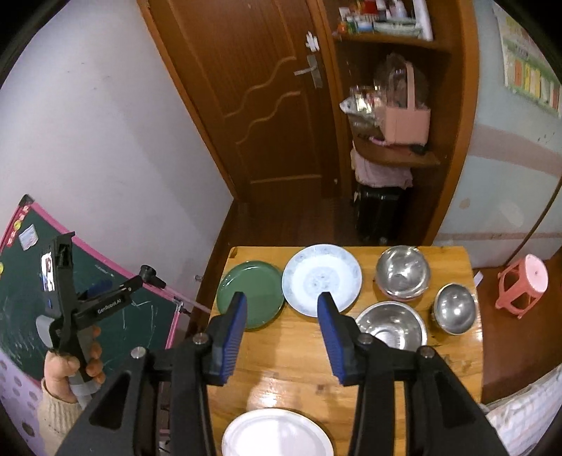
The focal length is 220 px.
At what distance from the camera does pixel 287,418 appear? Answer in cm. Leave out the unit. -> 30.3
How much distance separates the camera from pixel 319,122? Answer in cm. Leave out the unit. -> 108.6
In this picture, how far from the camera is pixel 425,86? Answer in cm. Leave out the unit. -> 43.1
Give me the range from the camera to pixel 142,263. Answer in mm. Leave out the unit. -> 841
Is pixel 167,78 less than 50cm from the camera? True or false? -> false
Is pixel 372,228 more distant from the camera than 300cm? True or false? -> false
